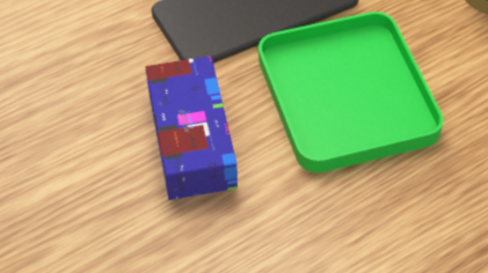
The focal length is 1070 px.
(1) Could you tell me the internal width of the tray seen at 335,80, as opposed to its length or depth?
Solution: 4.2 inches
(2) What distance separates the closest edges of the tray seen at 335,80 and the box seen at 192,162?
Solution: 1.5 inches
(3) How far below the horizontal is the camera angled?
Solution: 53 degrees
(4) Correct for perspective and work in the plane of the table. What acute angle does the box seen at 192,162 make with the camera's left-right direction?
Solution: 79 degrees
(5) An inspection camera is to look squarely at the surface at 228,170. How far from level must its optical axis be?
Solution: 2 degrees
